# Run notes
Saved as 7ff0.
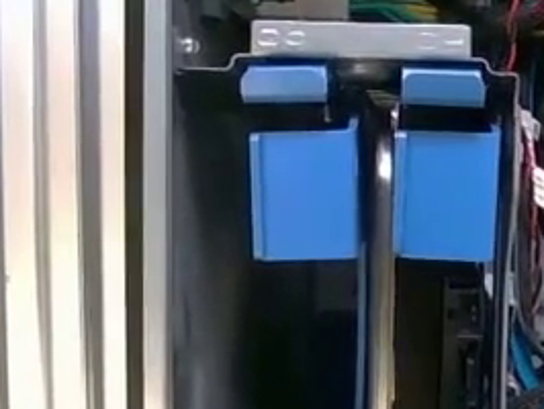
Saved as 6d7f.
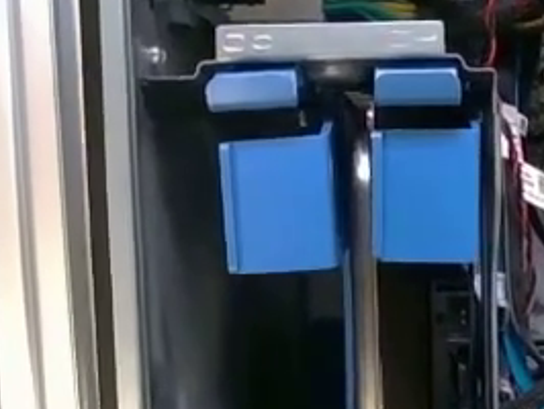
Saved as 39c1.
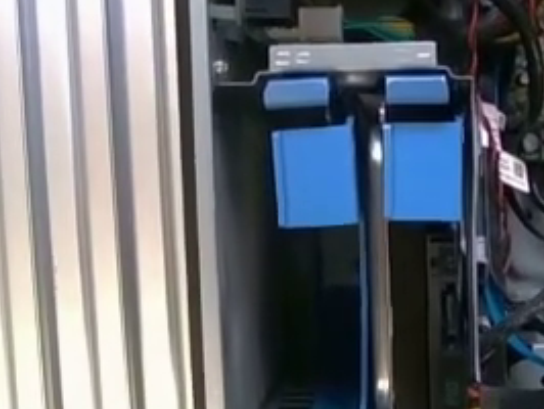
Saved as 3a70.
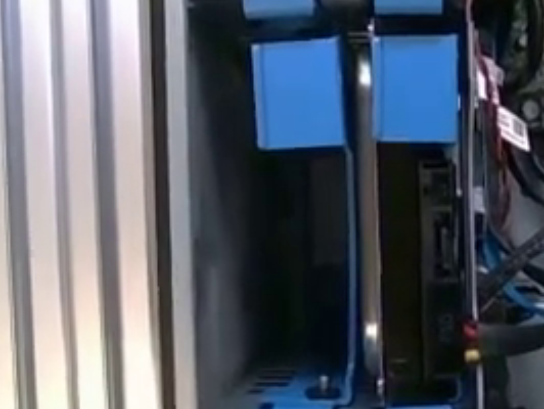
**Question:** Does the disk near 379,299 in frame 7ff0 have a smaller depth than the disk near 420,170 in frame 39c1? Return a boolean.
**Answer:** True

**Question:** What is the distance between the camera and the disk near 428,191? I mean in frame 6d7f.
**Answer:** Approx. 154 mm.

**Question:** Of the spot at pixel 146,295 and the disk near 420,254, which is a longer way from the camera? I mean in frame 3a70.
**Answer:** The spot at pixel 146,295.

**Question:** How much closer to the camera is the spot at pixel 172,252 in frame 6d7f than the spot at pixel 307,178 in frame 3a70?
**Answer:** 166 mm.

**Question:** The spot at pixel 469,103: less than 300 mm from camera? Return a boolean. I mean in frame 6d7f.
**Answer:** True

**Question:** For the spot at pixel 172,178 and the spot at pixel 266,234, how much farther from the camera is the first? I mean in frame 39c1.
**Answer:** Approx. 99 mm.

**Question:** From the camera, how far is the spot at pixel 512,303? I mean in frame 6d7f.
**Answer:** Approx. 210 mm.

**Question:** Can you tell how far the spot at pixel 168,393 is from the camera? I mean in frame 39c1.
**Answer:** Approx. 381 mm.

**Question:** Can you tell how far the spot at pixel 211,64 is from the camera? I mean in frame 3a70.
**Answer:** Approx. 218 mm.

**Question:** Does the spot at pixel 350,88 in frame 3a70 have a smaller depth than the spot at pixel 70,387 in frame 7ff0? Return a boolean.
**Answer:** True

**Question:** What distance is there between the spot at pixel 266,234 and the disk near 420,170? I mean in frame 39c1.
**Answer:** Approx. 82 mm.

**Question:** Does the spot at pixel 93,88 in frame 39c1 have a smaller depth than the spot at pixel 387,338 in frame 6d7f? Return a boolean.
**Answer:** False

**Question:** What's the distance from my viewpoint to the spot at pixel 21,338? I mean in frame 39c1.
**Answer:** Approx. 389 mm.

